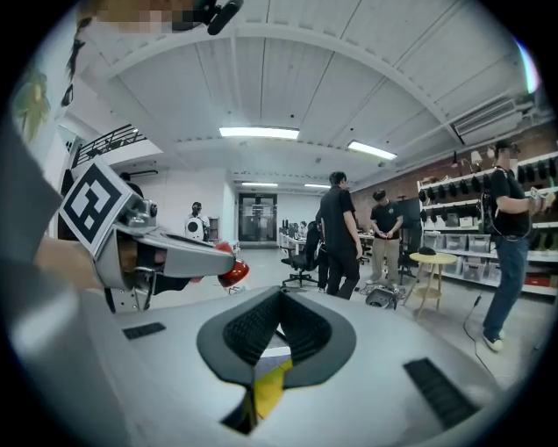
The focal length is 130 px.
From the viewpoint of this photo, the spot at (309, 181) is 485.7 cm away.
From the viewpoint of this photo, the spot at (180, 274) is 10.6 cm away.
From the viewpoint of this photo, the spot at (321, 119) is 187.2 cm away.
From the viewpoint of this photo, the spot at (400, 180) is 287.9 cm away.
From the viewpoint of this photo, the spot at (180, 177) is 348.4 cm away.
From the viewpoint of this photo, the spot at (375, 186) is 394.1 cm away.
